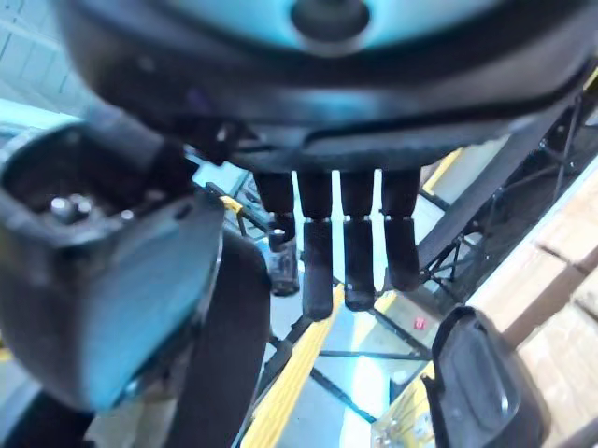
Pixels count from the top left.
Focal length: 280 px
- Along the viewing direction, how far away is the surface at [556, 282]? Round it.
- 38 cm
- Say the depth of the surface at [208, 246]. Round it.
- 7 cm
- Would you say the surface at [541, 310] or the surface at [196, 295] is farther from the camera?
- The surface at [541, 310]
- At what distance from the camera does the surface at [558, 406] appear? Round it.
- 28 cm
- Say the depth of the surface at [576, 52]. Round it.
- 5 cm
